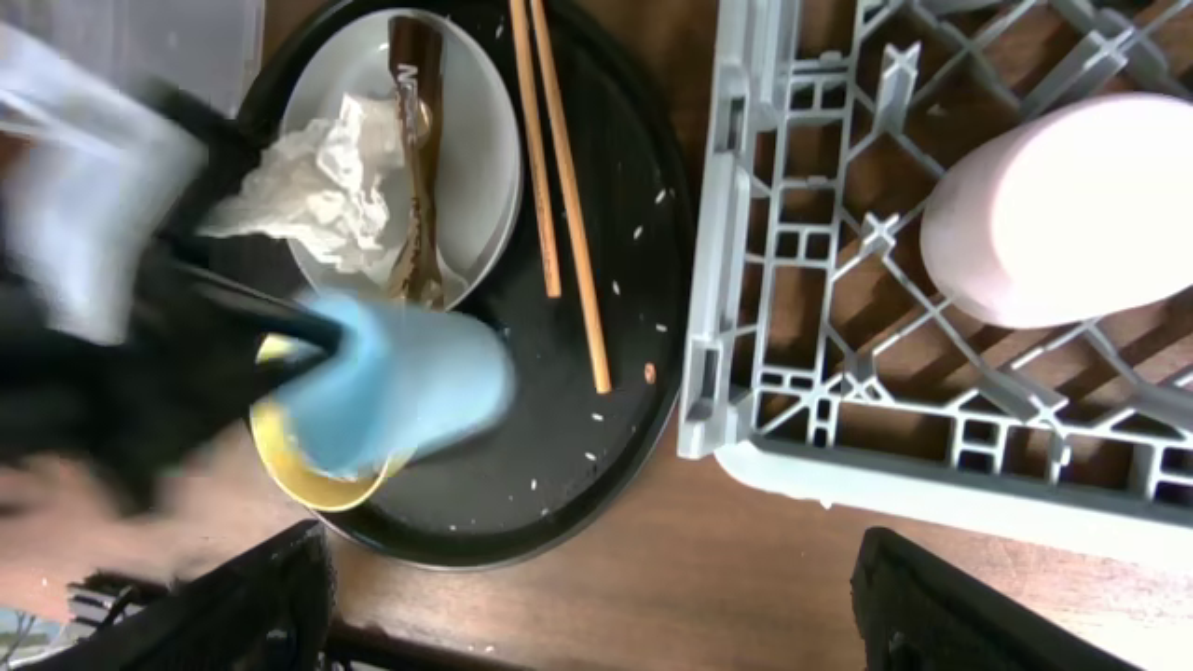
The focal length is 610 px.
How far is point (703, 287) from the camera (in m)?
0.215
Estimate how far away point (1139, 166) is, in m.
0.158
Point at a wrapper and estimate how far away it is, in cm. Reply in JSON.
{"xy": [414, 151], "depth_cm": 34.4}
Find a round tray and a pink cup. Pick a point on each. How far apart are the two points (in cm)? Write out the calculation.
Round tray: pixel (642, 243), depth ≈ 32.4 cm
Pink cup: pixel (1072, 196), depth ≈ 16.4 cm
Offset across the image ≈ 10.5 cm
Depth offset = 32.4 − 16.4 = 16.0 cm
Total distance = √(offset across the image² + depth offset²) = √(10.5² + 16.0²) = 19.1 cm
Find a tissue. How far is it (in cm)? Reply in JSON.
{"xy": [329, 168], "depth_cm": 37.0}
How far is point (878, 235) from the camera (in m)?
0.198
